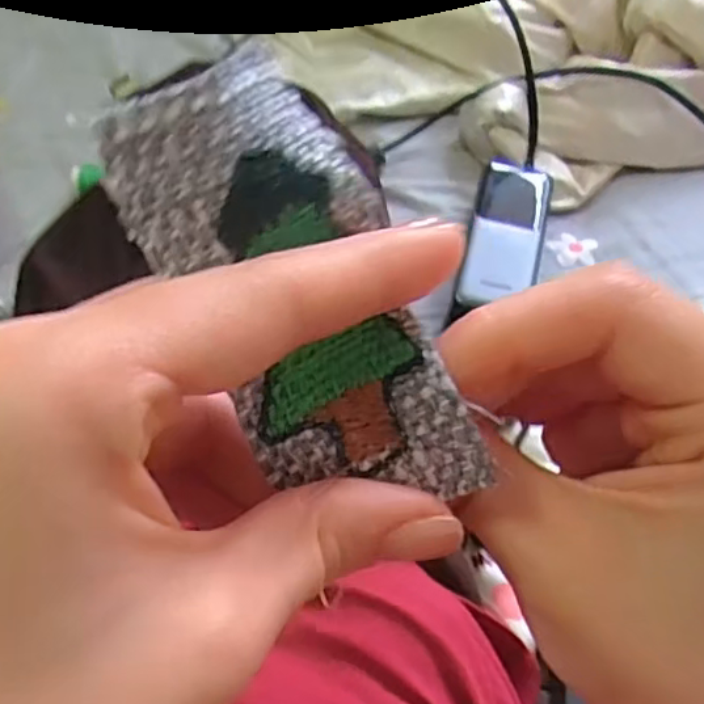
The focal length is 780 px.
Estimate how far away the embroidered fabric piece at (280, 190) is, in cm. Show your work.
Edge pixels: (225, 54), (450, 501)
Physical size ~ 8.2 cm
Size in pixels = sqrt((450 - 225)**2 + (501 - 54)**2) = 500 px
Depth = focal length * physical size / size in pixels = 780 * 8.2 / 500 = 12.8 cm
